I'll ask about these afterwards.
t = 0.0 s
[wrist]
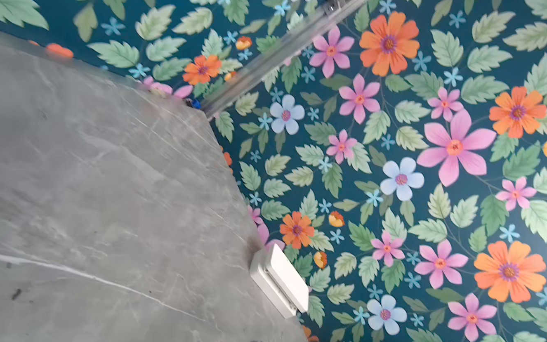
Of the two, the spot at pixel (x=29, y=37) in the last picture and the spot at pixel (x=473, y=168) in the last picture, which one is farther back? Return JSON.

{"result": "spot at pixel (x=473, y=168) in the last picture"}

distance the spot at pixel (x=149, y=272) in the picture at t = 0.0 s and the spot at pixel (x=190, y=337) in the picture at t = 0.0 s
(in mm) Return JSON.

{"result_mm": 97}

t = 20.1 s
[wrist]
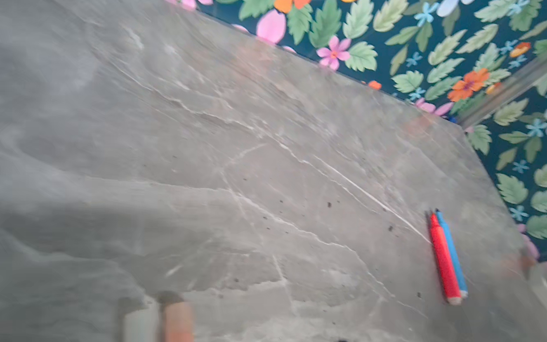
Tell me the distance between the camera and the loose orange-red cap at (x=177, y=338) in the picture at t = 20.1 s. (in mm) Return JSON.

{"result_mm": 159}

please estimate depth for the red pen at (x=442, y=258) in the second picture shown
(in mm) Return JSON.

{"result_mm": 343}

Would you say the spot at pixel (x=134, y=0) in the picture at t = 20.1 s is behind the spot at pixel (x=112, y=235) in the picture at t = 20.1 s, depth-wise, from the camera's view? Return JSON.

{"result": true}

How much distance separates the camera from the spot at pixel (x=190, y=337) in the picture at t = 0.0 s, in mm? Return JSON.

{"result_mm": 351}

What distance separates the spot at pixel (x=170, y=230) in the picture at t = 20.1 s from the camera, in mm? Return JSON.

{"result_mm": 202}

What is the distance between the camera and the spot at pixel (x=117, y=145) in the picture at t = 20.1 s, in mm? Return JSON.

{"result_mm": 218}

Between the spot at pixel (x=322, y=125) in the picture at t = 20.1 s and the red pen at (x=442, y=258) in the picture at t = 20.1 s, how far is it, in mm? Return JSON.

{"result_mm": 228}

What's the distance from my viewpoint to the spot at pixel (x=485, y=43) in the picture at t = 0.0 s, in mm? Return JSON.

{"result_mm": 544}

